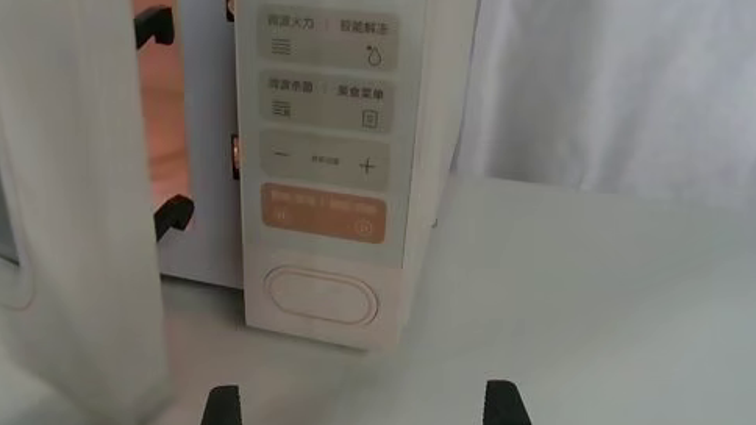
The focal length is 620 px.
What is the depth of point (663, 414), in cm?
29.8
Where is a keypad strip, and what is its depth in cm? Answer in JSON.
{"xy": [325, 103], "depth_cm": 25.7}
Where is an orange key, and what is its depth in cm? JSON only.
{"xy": [320, 213], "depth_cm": 28.1}
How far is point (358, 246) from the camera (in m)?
0.283
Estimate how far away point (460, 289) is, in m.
0.386
